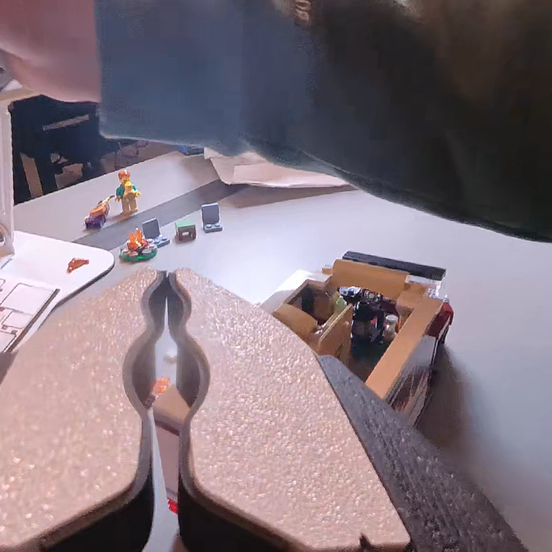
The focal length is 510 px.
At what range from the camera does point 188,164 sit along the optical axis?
65.6 centimetres

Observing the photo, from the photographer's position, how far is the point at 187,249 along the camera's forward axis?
43.4cm

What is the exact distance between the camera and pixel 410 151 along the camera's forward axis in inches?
8.56

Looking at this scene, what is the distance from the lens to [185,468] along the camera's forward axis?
0.071 m

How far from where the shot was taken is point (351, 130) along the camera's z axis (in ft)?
0.712

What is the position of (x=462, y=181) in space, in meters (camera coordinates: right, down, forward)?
(0.067, -0.035, 0.222)

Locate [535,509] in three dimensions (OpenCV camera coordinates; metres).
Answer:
(0.096, 0.093, 0.221)

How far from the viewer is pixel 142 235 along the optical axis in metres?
0.425

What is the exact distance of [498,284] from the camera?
1.233 feet

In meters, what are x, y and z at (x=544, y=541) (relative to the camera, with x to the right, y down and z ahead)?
(0.094, 0.100, 0.209)

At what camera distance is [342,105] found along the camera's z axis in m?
0.212

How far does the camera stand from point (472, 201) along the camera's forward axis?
22.6 cm
